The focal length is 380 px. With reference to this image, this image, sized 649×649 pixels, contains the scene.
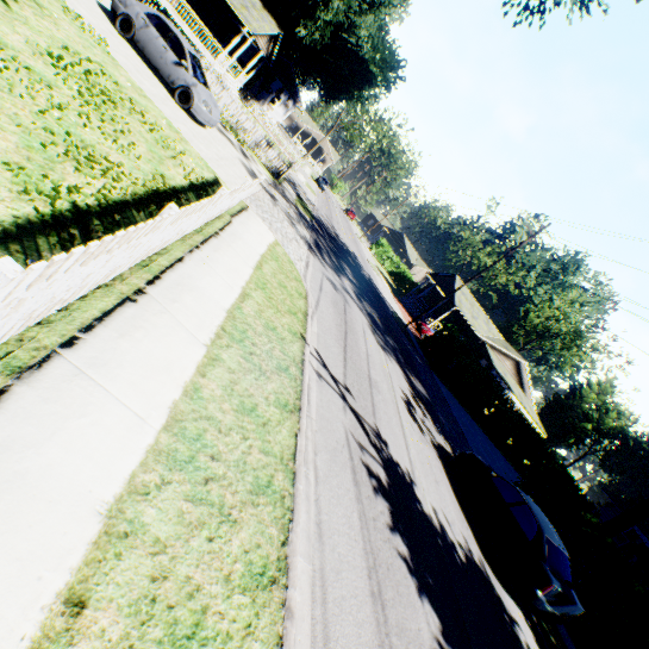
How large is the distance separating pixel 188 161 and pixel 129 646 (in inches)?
422

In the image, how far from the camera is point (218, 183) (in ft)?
37.9

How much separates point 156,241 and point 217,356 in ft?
5.75

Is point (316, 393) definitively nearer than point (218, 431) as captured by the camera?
No

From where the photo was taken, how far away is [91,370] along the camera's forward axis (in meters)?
3.48

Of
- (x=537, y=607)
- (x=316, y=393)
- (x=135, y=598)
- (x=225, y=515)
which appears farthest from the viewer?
(x=537, y=607)

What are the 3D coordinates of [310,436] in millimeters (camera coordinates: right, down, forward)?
(-252, 1871, 6446)

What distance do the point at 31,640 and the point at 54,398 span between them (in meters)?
1.58

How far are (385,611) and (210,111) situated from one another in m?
15.6

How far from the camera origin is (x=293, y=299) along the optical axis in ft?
33.1

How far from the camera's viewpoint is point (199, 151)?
12.1 meters

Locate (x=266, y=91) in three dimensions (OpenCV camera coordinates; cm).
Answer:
(-693, -2752, 4398)

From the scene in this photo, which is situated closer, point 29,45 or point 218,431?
point 218,431

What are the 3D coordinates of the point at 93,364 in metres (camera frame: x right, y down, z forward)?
(-2.19, 0.38, 3.54)

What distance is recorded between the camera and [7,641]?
2.02 m

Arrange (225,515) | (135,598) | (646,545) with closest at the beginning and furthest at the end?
(135,598) → (225,515) → (646,545)

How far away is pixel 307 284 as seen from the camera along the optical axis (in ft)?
42.2

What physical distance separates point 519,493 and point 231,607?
1083cm

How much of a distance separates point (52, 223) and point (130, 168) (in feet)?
11.0

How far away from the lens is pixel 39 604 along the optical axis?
2216mm

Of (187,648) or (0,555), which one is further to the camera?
(187,648)

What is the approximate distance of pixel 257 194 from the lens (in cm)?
1547

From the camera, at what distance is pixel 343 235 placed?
38.1 metres
